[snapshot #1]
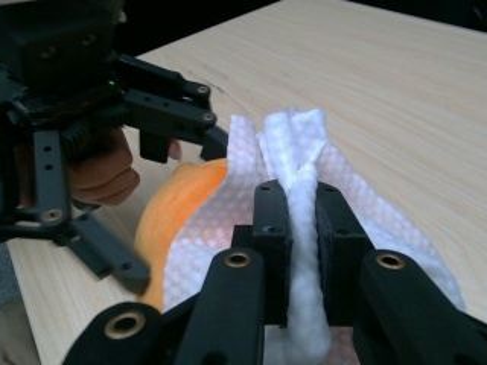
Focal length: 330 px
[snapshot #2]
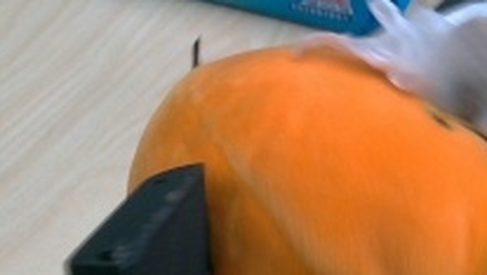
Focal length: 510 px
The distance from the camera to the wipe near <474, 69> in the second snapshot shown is 10.4 centimeters.
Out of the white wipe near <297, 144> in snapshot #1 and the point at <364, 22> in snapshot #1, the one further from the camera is the point at <364, 22> in snapshot #1.
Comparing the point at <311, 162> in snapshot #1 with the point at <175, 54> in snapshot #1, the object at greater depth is the point at <175, 54> in snapshot #1.
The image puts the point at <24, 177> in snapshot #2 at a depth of 24.2 centimeters.
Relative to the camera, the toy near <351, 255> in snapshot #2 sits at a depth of 7.7 centimeters.
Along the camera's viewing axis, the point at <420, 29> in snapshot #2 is 11.2 centimeters out.
